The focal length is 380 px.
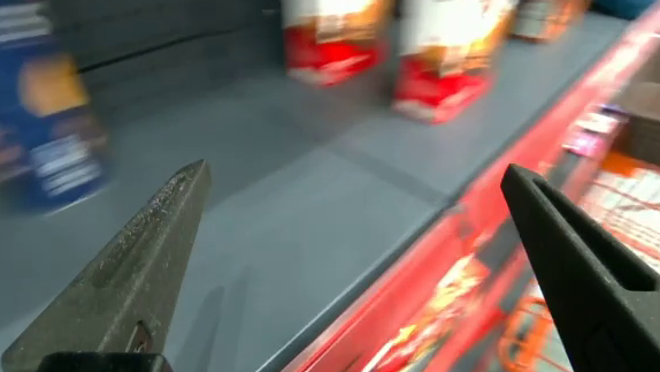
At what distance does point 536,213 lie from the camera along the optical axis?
0.346 ft

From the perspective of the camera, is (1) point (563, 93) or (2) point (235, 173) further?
(1) point (563, 93)

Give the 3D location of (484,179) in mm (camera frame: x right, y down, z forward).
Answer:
(125, -6, 304)

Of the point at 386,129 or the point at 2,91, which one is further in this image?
the point at 386,129

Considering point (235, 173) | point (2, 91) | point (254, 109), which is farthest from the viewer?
point (254, 109)

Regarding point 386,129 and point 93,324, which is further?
point 386,129

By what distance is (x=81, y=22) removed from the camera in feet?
0.990

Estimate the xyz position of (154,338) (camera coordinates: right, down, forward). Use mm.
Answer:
(-40, 34, 83)

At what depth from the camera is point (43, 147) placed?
0.791ft

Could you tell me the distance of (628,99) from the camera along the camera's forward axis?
0.585 m

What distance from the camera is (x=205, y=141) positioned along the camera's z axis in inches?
13.01

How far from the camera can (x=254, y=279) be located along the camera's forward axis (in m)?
0.218

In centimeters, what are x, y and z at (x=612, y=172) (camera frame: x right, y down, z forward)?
(41.9, -2.0, 55.9)

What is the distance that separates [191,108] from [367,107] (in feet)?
0.572

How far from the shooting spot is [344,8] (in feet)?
1.222

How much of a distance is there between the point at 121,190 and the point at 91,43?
13.3 centimetres

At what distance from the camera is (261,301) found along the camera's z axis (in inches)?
8.16

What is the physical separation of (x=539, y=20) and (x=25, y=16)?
20.60 inches

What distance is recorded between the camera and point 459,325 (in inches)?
24.86

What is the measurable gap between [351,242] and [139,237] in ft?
0.550

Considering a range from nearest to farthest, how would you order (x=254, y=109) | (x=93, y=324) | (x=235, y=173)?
(x=93, y=324) → (x=235, y=173) → (x=254, y=109)

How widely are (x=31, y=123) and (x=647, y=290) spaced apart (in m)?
0.302

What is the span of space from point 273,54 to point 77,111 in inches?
9.65
